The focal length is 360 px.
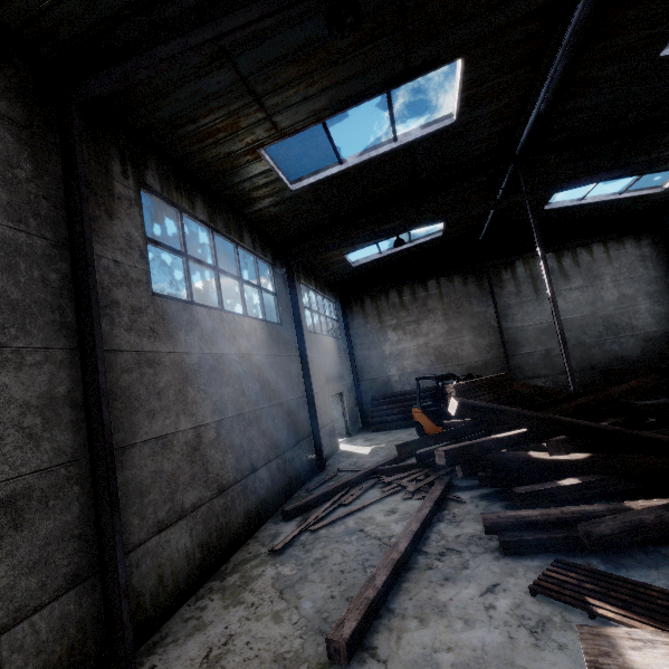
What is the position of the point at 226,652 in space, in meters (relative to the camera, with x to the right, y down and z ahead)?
(-1.27, 3.75, 4.19)

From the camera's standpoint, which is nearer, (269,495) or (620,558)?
(620,558)

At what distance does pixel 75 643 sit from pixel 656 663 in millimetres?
5135

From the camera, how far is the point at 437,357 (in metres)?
18.9

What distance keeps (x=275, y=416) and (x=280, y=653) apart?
579 cm

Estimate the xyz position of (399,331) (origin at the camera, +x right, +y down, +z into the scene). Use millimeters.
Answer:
(3583, -161, 19552)

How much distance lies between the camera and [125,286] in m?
5.48

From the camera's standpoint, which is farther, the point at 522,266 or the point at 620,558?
the point at 522,266

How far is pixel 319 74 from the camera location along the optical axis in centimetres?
638

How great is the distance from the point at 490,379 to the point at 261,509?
27.5ft

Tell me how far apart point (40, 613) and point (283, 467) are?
6056 millimetres

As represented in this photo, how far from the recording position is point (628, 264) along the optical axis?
1701cm

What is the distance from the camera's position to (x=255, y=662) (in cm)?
395

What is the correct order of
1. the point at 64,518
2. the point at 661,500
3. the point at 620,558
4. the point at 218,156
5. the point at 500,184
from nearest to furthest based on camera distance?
the point at 64,518 < the point at 620,558 < the point at 661,500 < the point at 218,156 < the point at 500,184

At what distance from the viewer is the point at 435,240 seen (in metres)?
17.0

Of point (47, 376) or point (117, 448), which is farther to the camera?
point (117, 448)

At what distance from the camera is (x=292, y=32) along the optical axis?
18.1 ft

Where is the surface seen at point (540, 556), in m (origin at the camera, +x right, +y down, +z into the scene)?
(2.89, 3.12, 4.95)

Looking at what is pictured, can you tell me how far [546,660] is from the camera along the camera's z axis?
332cm

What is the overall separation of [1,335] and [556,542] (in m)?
7.31

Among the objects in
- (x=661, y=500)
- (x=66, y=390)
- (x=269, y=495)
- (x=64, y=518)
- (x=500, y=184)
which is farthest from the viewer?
(x=500, y=184)

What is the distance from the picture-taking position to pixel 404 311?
1956 cm

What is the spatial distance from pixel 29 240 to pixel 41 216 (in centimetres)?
41
